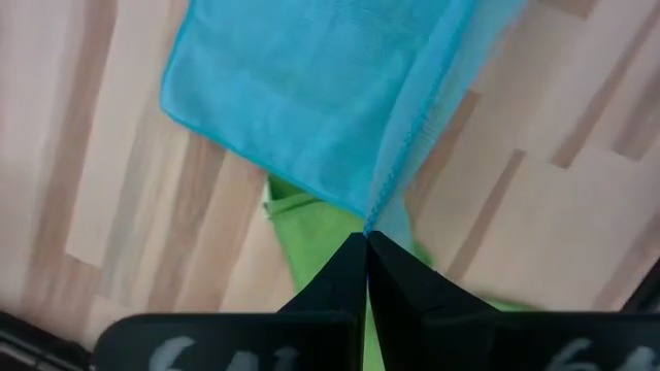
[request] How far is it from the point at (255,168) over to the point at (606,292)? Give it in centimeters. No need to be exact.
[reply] 32 cm
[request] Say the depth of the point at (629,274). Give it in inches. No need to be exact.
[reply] 11 in
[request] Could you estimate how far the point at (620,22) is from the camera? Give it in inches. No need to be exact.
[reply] 9 in
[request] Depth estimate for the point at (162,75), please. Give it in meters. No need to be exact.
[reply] 0.29 m
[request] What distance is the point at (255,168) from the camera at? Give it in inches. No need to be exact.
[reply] 12 in
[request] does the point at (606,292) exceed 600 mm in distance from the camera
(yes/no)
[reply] no
